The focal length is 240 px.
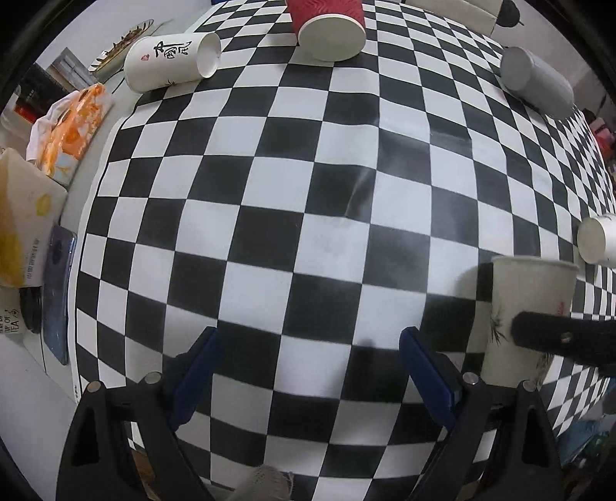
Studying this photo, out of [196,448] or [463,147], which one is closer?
[196,448]

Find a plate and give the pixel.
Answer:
(115, 50)

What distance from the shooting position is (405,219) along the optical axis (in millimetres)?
171

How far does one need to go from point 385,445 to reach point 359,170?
0.231m

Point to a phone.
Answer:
(57, 292)

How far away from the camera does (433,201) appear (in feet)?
0.565

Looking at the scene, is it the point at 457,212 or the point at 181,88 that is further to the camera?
the point at 181,88

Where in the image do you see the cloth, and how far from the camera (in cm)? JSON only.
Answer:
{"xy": [289, 192], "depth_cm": 17.7}

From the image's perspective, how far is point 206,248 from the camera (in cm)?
17.3

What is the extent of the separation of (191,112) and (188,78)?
0.045 meters

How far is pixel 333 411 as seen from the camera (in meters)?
0.153

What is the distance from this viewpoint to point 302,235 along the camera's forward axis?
0.172m

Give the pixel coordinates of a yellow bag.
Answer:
[19,219]

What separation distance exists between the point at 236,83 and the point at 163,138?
9.8cm

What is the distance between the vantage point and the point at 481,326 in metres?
0.158

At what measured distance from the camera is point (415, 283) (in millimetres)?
164

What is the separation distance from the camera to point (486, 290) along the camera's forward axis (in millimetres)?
162

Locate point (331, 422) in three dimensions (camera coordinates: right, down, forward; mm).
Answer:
(17, 126, 152)

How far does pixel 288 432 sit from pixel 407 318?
12.9 centimetres

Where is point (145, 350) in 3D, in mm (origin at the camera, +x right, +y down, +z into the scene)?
(-145, 80, 162)
